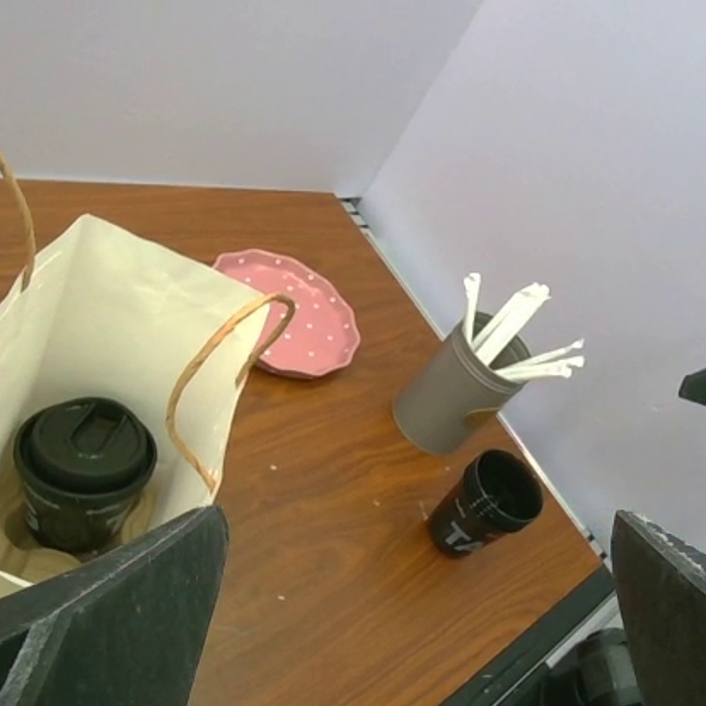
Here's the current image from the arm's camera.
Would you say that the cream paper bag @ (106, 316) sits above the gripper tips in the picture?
yes
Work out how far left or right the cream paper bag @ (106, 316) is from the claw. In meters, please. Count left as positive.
0.216
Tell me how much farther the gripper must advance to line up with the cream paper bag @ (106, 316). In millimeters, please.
256
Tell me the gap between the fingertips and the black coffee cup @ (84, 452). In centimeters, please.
38.0
